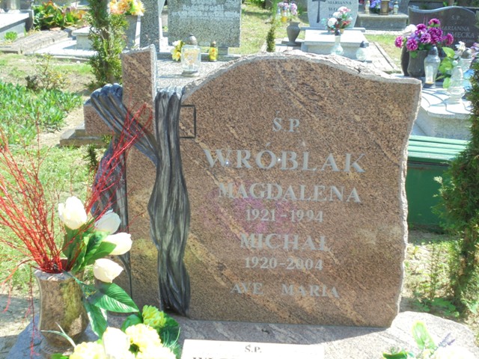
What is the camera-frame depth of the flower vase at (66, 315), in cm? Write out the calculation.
Opposite edges: (59, 273), (65, 351)
Real size parallel to the image plane ≈ 21.9 cm
Size in the image = √((65 - 59)² + (351 - 273)²) = 78 px
Focal length ≈ 590 px
Depth = focal length · real size / size in the image = 590 · 21.9 / 78 = 165.7 cm
